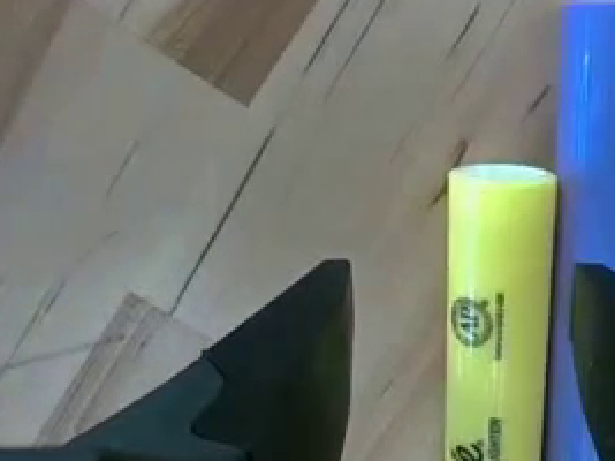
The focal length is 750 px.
camera depth of the spot at pixel x=215, y=86: 132mm.
depth to the yellow Sharpie highlighter located at x=498, y=374: 125mm.
deeper object, the blue highlighter located at x=613, y=190 vs the spot at pixel x=314, y=388: The blue highlighter located at x=613, y=190.
camera range to the spot at pixel x=97, y=199: 138mm.
estimated depth of the spot at pixel x=604, y=111: 115mm.
the spot at pixel x=215, y=109 distance to camera: 133mm.
the spot at pixel x=169, y=365 depth: 145mm.
